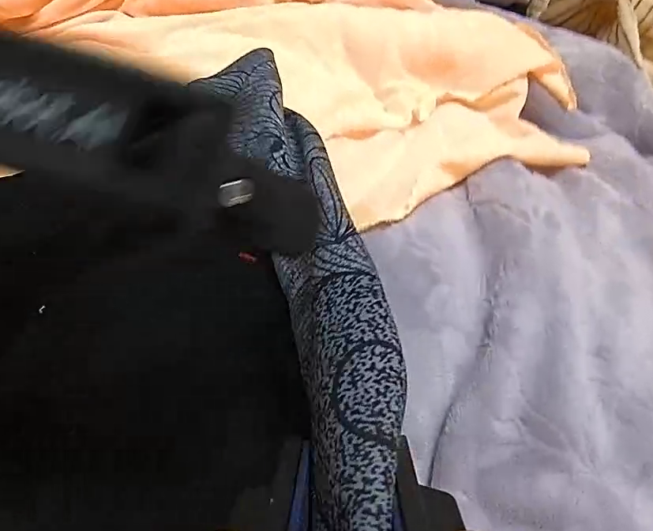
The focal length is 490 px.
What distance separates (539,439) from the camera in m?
0.177

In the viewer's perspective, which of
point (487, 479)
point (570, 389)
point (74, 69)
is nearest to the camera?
point (74, 69)

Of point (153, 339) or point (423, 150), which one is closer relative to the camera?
point (153, 339)

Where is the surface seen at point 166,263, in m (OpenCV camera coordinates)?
(-0.070, -0.002, 0.206)

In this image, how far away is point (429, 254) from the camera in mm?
246

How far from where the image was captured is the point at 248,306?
0.639 ft

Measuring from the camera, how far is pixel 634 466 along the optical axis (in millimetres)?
168

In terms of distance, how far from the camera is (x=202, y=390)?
167mm

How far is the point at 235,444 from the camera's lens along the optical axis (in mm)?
152

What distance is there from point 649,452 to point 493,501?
8.7cm

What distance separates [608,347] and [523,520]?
106 millimetres

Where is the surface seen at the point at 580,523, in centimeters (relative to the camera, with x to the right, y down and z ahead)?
(10.0, 9.7, 15.1)

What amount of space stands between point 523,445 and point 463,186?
0.572ft

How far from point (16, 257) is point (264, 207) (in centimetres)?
15.9

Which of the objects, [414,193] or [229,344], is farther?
[414,193]

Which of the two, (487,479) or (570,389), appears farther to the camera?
(570,389)

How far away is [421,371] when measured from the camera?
0.195 meters

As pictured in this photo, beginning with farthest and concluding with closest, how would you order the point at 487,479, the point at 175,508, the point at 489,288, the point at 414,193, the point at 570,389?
the point at 414,193, the point at 489,288, the point at 570,389, the point at 487,479, the point at 175,508

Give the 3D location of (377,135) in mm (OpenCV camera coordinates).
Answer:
(35, -91, 331)

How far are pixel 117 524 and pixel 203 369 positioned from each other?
0.214ft

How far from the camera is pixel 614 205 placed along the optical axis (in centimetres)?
29.9

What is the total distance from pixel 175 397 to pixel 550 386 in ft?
0.516

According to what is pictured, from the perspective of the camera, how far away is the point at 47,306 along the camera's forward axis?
0.184 metres
